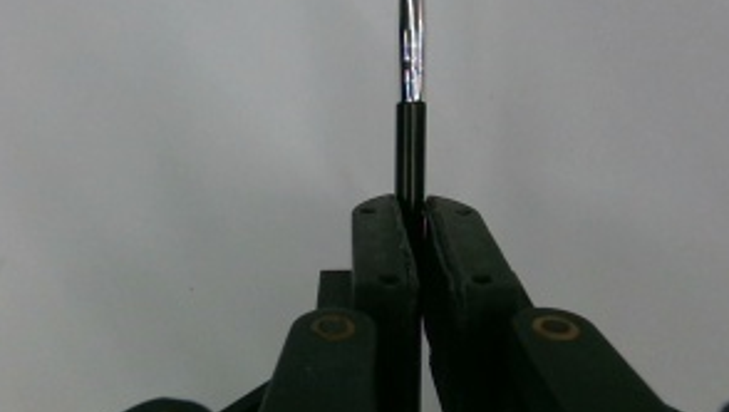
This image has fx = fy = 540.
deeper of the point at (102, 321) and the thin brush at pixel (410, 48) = the point at (102, 321)
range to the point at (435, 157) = 0.138 m
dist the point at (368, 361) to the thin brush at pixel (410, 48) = 0.050 m
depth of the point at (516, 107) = 0.138 m
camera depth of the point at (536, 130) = 0.138 m
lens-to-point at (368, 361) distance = 0.064 m
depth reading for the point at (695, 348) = 0.134 m
